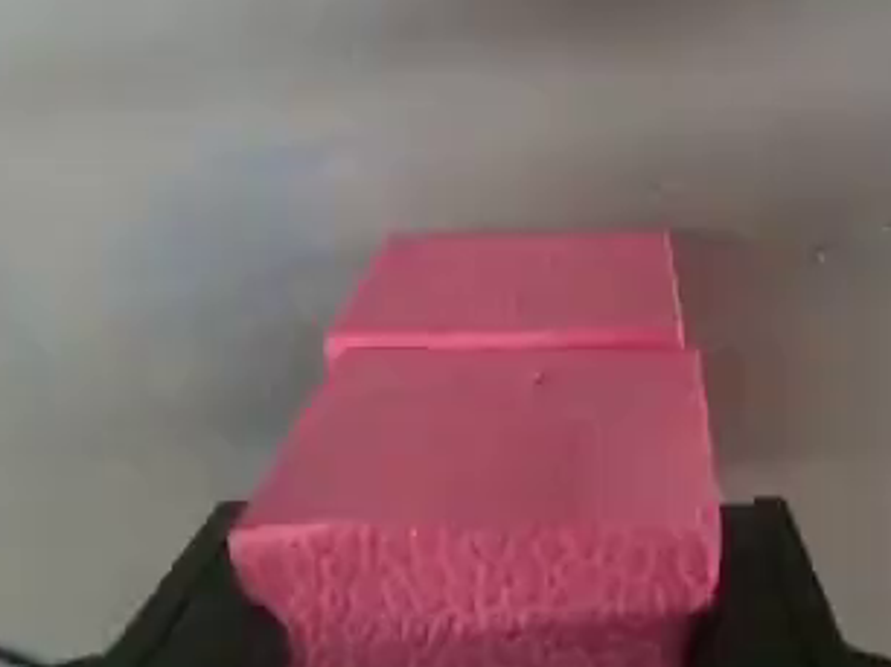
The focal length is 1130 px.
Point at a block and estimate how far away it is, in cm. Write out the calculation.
Location: (441, 289)
Endpoints: (354, 298), (677, 287)
Size in the image = sqrt((677 - 354)**2 + (298 - 287)**2) = 323 px
True size ~ 6.1 cm
Depth = focal length * true size / size in the image = 1130 * 6.1 / 323 = 21.3 cm
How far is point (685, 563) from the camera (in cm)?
12.4
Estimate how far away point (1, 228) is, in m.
0.25
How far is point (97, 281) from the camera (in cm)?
25.3
